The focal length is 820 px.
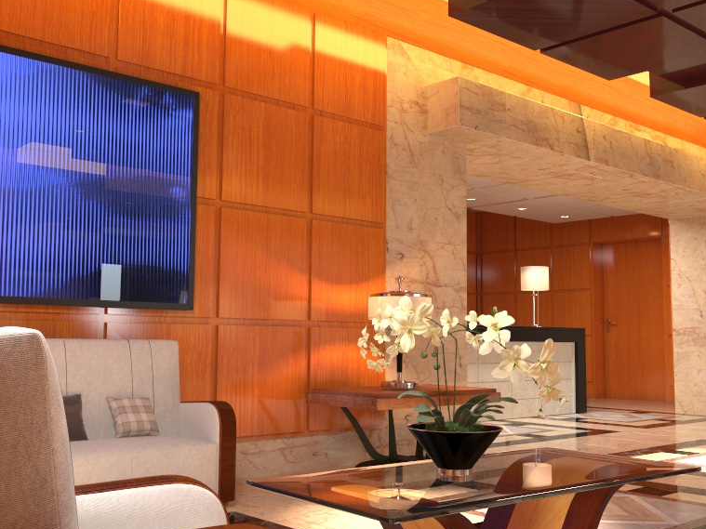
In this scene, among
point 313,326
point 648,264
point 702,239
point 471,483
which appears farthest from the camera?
point 648,264

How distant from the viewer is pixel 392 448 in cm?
562

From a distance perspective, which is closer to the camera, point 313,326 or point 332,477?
point 332,477

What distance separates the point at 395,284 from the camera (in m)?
6.75

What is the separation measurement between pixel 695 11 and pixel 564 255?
9160 millimetres

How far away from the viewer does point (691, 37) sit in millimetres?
6323

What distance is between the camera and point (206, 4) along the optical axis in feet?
18.4

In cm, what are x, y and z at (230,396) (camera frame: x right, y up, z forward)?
(-83, -89, 556)

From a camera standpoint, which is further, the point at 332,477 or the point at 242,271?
the point at 242,271

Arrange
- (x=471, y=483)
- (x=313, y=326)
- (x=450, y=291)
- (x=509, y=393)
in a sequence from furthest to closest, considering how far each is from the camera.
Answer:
(x=509, y=393)
(x=450, y=291)
(x=313, y=326)
(x=471, y=483)

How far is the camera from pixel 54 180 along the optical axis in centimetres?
477

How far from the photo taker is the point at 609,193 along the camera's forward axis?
9936 millimetres

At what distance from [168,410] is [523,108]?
14.3 ft

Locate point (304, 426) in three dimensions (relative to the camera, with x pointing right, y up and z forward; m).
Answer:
(-0.35, -1.18, 6.00)

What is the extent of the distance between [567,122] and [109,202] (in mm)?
4739

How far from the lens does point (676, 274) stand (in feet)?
38.7

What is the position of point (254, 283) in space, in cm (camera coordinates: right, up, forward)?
(-69, -13, 575)

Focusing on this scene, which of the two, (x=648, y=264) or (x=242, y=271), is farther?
(x=648, y=264)

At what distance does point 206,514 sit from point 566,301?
43.4 feet

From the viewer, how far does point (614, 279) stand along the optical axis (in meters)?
14.4

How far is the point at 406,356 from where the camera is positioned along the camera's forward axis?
267 inches

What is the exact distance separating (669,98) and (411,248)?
121 inches

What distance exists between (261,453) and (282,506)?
107cm
